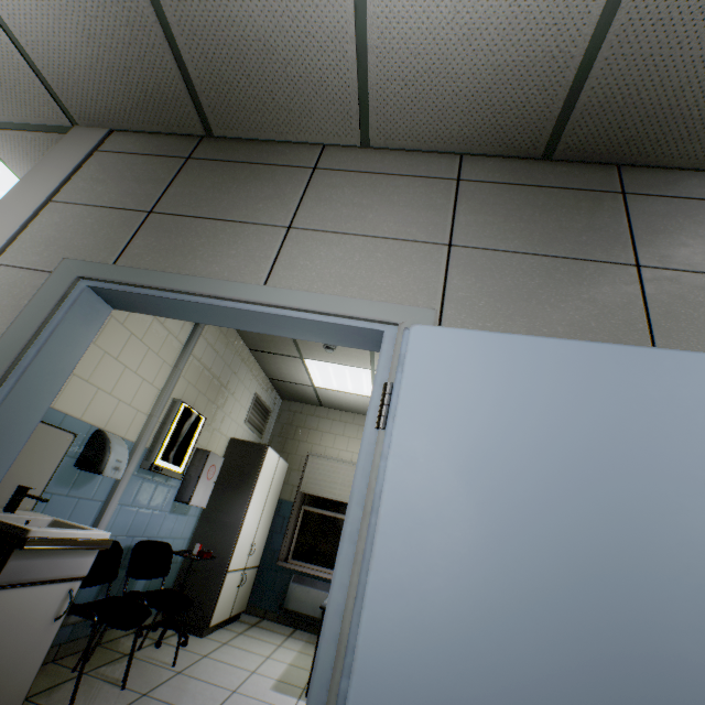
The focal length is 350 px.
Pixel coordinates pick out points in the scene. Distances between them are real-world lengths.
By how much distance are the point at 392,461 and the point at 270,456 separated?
4108mm

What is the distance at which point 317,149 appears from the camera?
2.13 metres

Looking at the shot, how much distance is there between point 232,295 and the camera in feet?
5.23

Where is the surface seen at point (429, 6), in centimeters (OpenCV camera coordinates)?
(32, -146, 149)

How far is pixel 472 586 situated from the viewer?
94 cm

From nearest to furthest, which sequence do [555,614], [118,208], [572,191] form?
[555,614] → [572,191] → [118,208]

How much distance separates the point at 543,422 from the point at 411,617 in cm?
68

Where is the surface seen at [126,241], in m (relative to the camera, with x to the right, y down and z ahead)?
(-1.19, -0.58, 1.85)

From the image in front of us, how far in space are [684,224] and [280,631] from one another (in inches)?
231

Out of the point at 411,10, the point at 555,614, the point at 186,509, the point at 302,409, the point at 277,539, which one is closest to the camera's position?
the point at 555,614

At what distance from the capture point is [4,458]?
58.2 inches

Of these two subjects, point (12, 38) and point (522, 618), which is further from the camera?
point (12, 38)

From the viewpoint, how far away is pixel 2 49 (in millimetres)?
2043

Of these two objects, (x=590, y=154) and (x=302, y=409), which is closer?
(x=590, y=154)

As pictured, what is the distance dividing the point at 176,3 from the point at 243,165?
72 cm

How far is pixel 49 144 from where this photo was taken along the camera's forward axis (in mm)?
2586

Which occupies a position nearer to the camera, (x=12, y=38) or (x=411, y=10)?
(x=411, y=10)

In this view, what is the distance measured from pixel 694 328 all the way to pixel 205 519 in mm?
4853

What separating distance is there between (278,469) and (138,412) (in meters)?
2.63

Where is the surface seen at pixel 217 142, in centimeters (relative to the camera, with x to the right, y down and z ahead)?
(-86, -133, 223)

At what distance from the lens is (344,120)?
6.48ft

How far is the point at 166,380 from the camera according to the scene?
3406mm

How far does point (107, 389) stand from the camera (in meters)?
2.75
